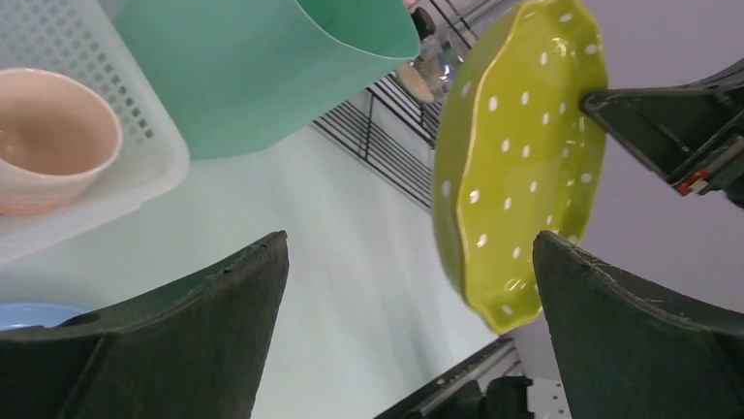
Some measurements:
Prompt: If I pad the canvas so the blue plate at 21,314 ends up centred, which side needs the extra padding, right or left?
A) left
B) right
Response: A

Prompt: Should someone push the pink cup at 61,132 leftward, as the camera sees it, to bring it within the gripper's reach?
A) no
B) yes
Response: A

